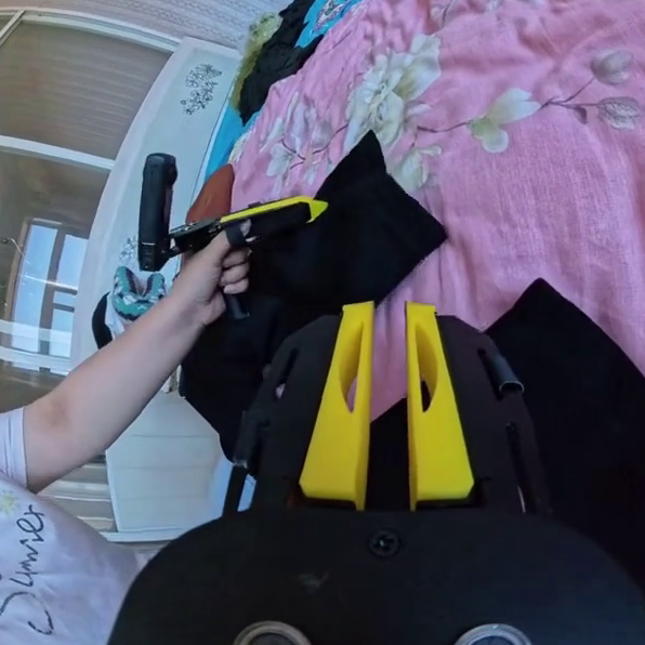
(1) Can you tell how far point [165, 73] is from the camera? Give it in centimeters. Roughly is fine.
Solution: About 123 cm.
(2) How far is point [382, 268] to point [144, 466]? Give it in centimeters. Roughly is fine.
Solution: About 152 cm.
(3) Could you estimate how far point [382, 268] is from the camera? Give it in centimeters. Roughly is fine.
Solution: About 21 cm.
